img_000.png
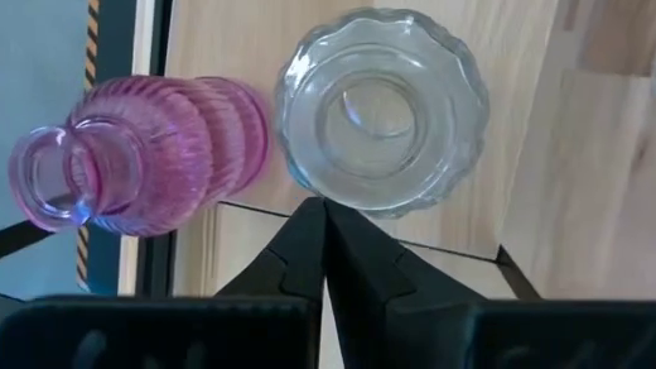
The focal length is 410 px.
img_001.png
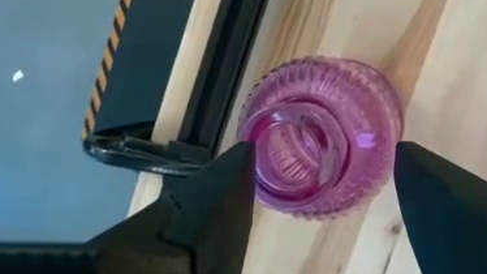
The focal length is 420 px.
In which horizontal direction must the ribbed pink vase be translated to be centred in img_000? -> Right
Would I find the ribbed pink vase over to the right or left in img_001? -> Right
